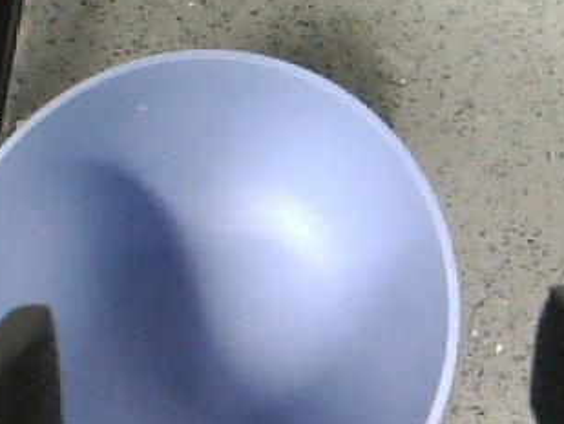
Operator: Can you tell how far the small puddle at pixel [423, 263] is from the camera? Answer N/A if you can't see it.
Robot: N/A
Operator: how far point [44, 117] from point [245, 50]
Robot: About 10.2 cm, straight-line.
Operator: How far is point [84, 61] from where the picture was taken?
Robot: Point [84, 61] sits about 35.5 cm away.
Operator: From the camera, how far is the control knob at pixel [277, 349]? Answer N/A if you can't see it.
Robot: N/A
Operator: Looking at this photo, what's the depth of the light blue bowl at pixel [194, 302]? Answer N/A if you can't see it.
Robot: I'd estimate 31.6 cm.
